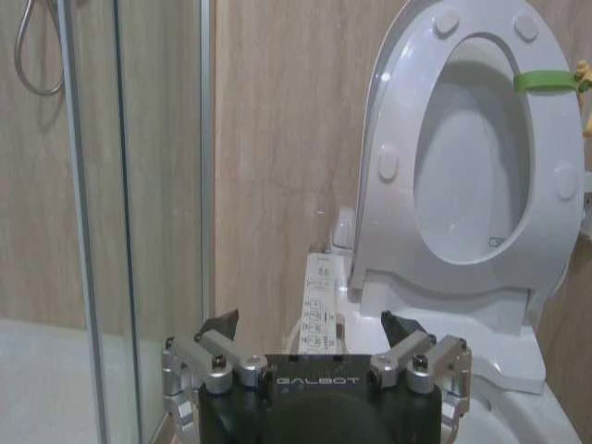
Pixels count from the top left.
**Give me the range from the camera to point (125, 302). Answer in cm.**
60.5 centimeters

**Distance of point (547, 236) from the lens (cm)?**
52.9 centimeters

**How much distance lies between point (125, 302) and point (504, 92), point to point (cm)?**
79.6 centimeters

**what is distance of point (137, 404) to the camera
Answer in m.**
0.636 meters

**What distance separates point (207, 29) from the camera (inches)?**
33.5 inches

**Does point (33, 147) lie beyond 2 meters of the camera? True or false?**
false

